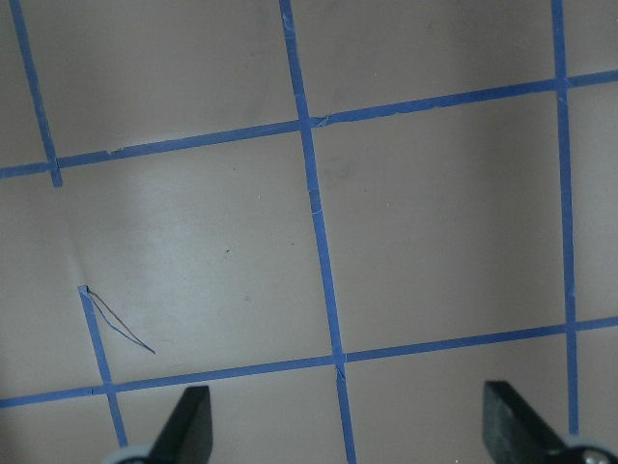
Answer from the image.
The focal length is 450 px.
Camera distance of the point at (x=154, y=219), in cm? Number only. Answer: 44.0
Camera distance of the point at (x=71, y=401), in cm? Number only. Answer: 47.9
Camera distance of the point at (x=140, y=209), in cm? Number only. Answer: 43.8
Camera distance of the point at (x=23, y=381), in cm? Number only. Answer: 47.5
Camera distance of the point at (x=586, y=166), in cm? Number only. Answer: 42.6
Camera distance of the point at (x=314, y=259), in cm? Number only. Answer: 44.6
